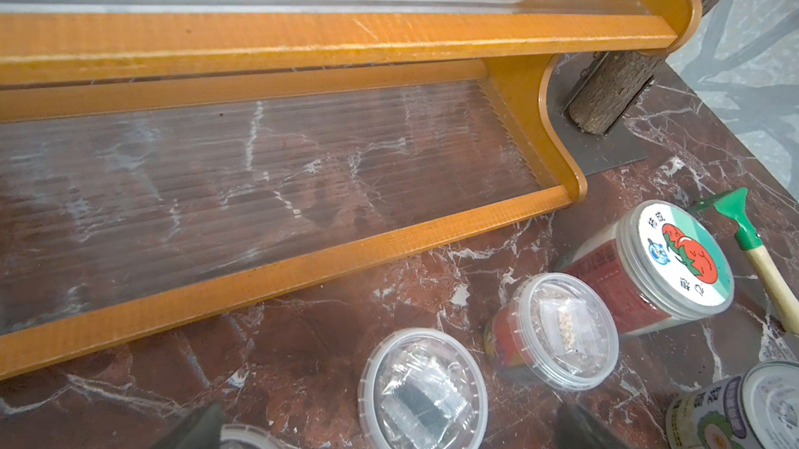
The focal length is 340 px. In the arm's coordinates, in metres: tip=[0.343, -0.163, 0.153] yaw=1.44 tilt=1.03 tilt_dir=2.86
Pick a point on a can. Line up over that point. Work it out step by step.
Can: pixel (785, 407)
Where the gripper would land: (329, 437)
Offset right in the image ~ 0.271 m
Offset up in the image ~ 0.013 m
Image right, in the arm's axes = (cos(yaw), sin(yaw)) = (cos(1.44), sin(1.44)) = (0.130, 0.991)
Image up, in the arm's axes = (-sin(yaw), cos(yaw)) = (-0.991, 0.130)
Move = offset right * image right + offset up * image up = 0.271 * (0.130, 0.991) + 0.013 * (-0.991, 0.130) = (0.022, 0.270) m
New position = tip + move = (0.343, -0.163) + (0.022, 0.270) = (0.365, 0.107) m
Distance to move = sqrt(0.022**2 + 0.270**2) = 0.271 m
Lined up already (within 0.02 m)? 0.271 >= 0.02, so no
